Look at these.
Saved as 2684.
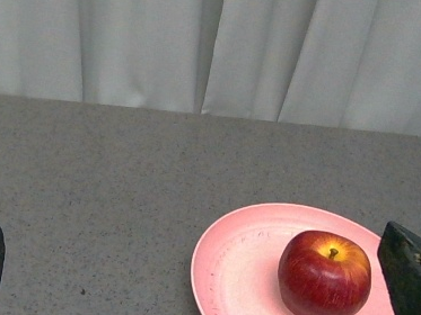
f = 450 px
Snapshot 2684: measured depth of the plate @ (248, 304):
42.6 centimetres
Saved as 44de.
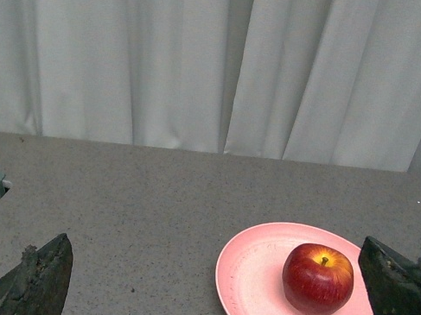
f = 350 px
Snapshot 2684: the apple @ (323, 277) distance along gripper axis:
19.3 centimetres
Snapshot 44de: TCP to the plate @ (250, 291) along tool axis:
23.0 centimetres
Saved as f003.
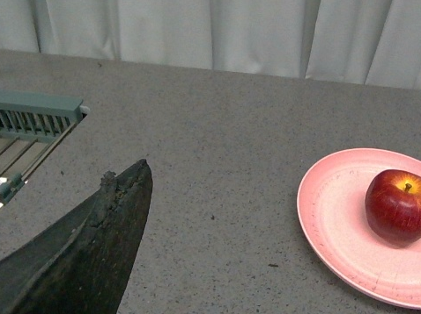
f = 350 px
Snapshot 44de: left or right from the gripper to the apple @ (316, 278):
Right
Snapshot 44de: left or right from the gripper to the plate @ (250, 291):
Right
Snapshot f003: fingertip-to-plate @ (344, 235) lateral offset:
8.6 centimetres right
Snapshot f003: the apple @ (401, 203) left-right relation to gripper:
Right
